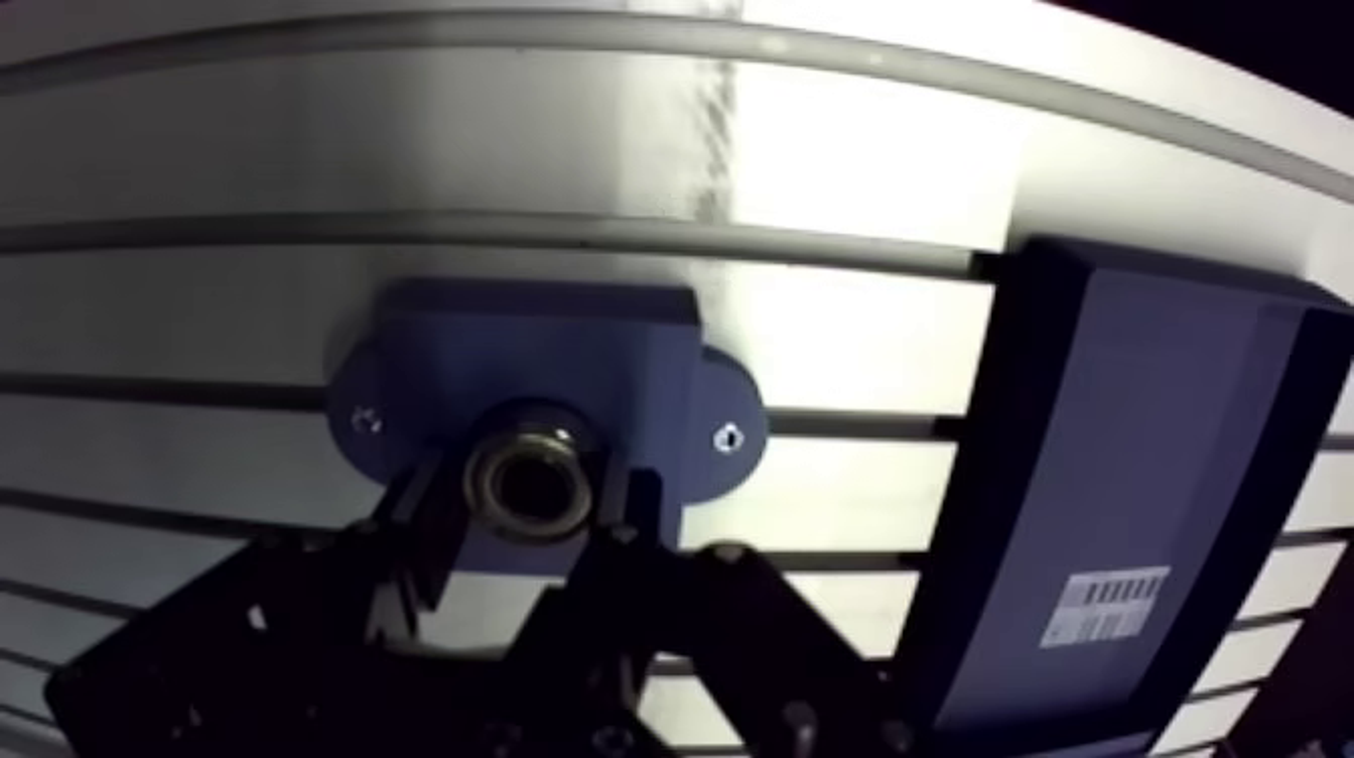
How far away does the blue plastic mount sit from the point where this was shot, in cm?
17.6

